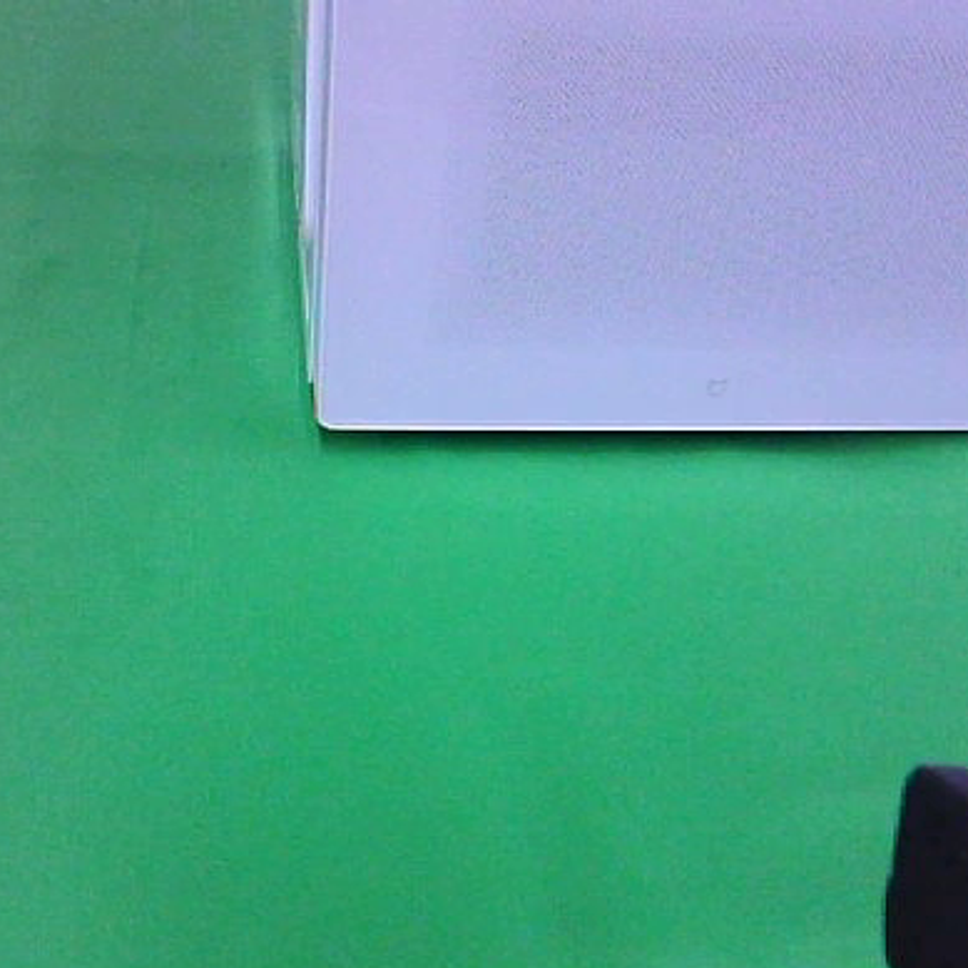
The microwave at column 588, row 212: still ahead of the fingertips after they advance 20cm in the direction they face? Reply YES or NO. YES
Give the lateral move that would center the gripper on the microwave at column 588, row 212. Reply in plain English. The off-center distance of the microwave at column 588, row 212 from the gripper centerline is 0.077m right.
